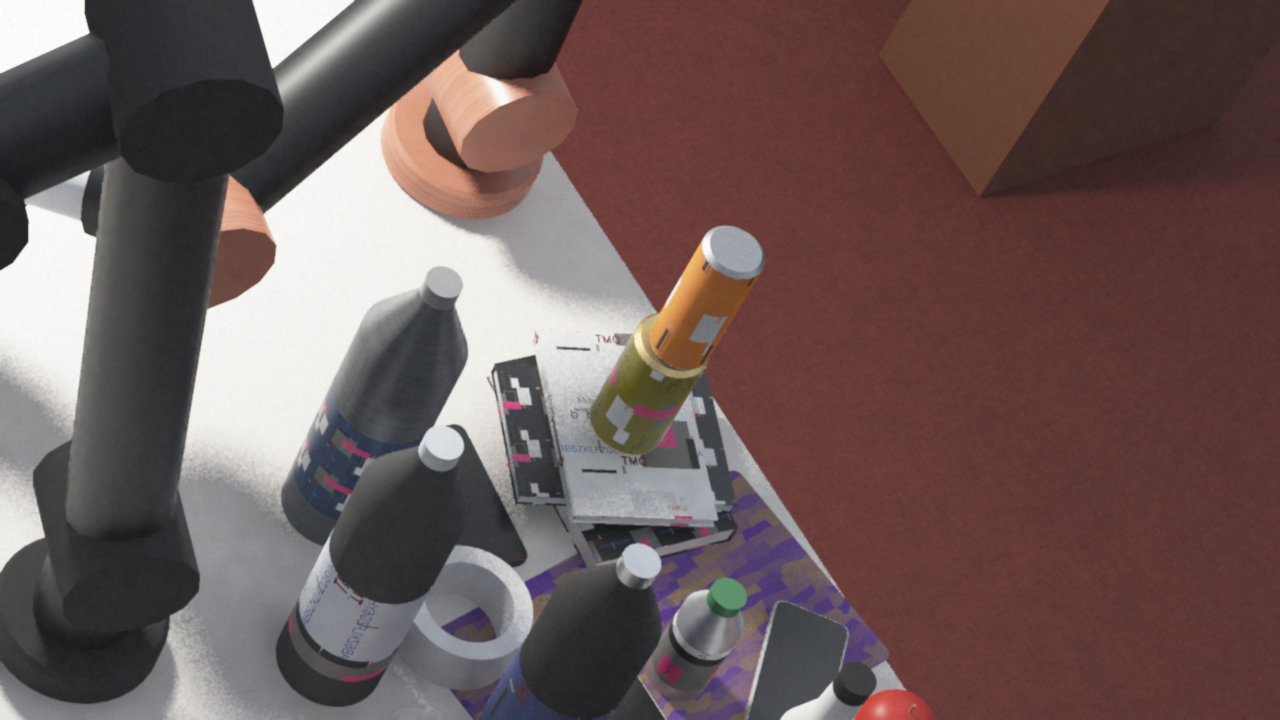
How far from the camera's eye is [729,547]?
3242 millimetres

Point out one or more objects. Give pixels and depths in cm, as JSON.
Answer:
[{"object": "bottle", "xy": [378, 398], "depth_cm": 294.6}]

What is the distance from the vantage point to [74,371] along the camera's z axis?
3.116 metres

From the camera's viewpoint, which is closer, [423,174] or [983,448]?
[423,174]

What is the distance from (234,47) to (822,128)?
2.313 metres

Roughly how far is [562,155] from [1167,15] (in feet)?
2.406

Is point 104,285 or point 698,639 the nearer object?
point 104,285

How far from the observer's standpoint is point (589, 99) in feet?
14.816

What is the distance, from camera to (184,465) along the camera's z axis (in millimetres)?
3099

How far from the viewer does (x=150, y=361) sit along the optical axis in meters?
2.610

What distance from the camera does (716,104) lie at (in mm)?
4583

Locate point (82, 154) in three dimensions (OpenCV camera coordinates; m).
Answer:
(-0.351, -0.130, 2.398)

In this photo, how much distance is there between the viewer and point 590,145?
14.675 feet

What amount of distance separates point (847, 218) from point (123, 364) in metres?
2.030

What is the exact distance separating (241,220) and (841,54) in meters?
1.889

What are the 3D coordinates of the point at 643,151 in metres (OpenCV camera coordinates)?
(0.004, -0.246, 4.497)

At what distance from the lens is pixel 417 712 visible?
2.972 m

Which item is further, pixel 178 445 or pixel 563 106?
pixel 563 106
